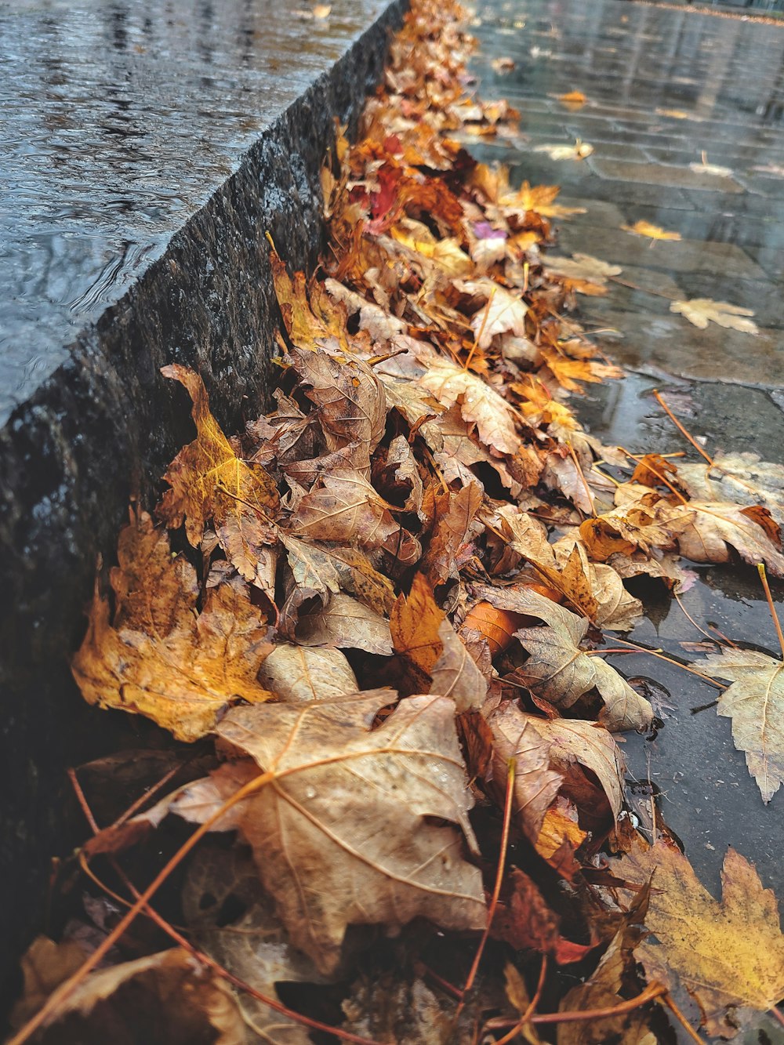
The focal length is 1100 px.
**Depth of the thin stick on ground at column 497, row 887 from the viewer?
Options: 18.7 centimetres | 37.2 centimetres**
37.2 centimetres

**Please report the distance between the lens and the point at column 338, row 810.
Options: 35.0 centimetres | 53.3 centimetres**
35.0 centimetres

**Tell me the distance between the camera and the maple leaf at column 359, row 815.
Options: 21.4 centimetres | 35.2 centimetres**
35.2 centimetres

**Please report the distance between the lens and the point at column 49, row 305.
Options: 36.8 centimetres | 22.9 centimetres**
36.8 centimetres

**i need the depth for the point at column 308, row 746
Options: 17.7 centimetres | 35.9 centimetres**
35.9 centimetres

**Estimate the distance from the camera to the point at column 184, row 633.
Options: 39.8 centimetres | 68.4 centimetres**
39.8 centimetres

